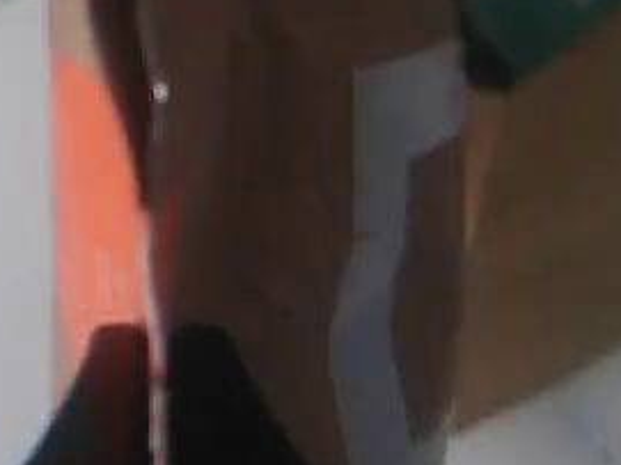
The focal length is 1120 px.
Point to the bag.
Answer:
[310,67]

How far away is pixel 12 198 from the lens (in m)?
0.559

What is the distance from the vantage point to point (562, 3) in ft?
1.352

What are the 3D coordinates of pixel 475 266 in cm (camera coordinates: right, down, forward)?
(4.8, 1.0, 34.9)

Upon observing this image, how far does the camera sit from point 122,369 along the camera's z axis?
0.104 meters

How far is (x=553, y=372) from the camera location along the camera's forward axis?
500 mm

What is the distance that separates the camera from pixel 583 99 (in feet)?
0.955

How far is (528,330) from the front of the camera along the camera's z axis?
0.426 meters

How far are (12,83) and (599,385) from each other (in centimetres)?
32.0

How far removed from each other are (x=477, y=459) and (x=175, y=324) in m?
0.418

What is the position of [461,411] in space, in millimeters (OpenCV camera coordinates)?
(59, 71, 480)

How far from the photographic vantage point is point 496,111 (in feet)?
0.902

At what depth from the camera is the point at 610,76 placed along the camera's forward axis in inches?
11.42
